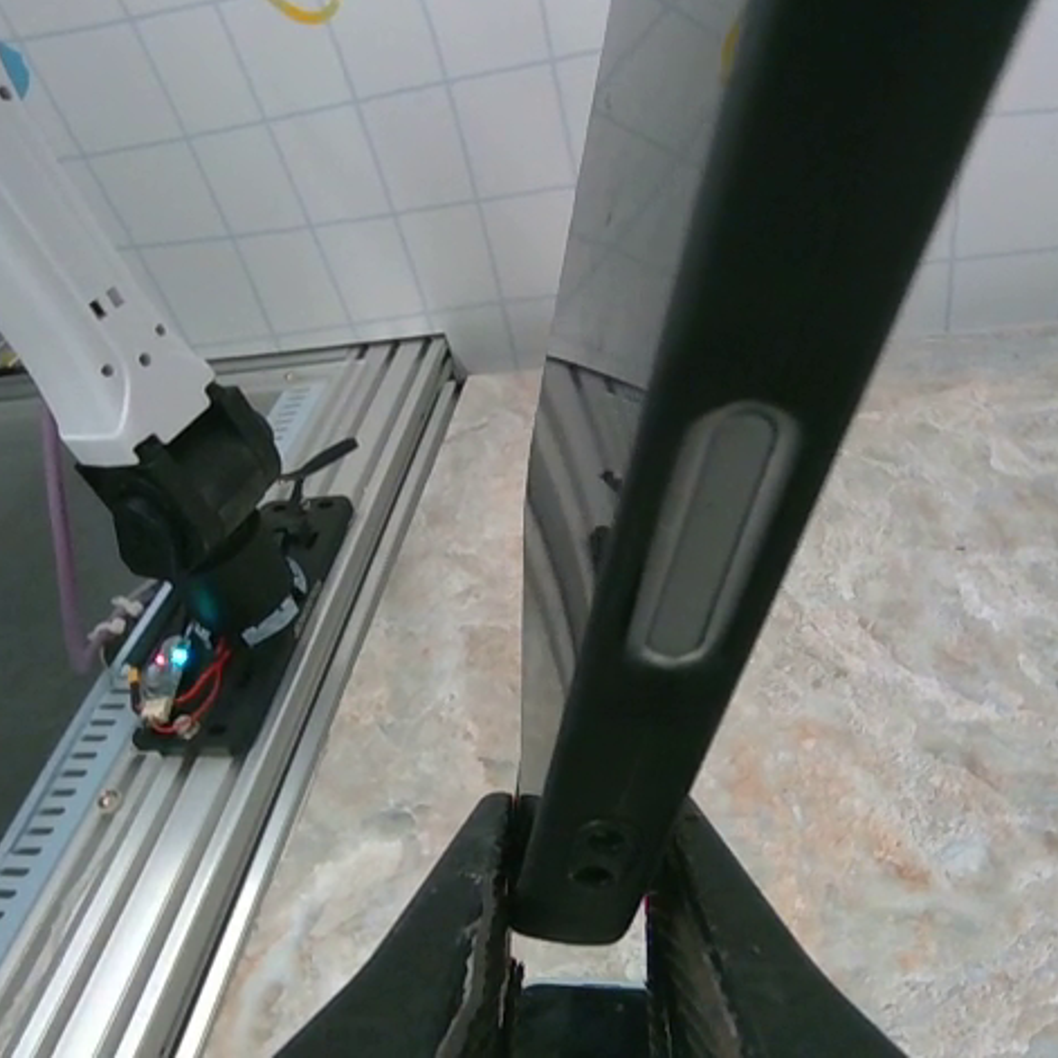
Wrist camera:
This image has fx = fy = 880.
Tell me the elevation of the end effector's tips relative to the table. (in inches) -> Around 10.7 inches
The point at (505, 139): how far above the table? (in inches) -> Around 6.2 inches
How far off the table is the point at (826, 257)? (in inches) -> Around 13.3 inches
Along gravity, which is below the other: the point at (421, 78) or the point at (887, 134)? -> The point at (421, 78)
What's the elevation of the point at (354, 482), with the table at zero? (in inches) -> Around 0.0 inches
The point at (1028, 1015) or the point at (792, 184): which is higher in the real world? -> The point at (792, 184)
